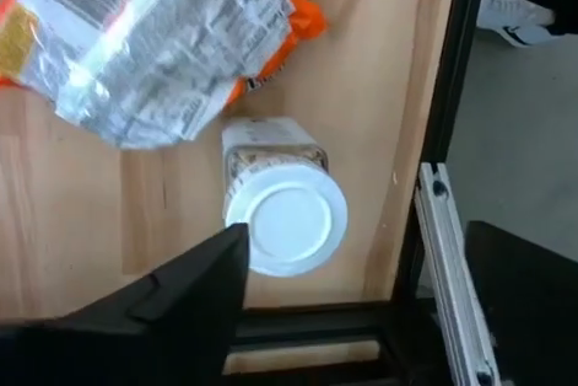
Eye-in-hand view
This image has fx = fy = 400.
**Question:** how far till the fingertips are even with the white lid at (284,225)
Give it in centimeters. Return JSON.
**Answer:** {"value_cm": 2.7}

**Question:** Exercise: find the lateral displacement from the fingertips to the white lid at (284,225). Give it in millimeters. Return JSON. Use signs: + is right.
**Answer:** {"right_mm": -24}

